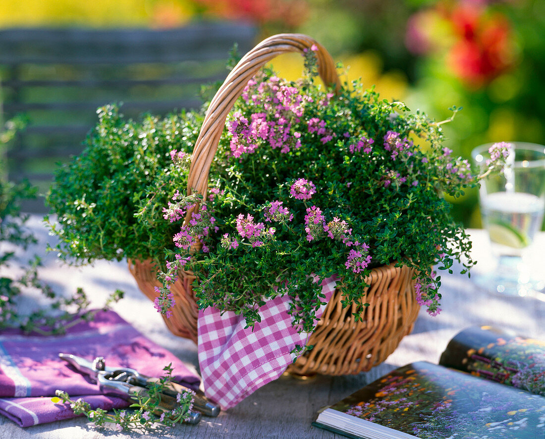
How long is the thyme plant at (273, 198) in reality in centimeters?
46.4 centimetres

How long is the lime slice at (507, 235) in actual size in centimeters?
5.9 centimetres

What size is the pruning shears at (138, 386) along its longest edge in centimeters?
17.9 centimetres

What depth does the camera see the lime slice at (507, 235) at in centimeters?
120.5 centimetres

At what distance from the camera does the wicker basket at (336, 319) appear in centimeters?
90.3 centimetres

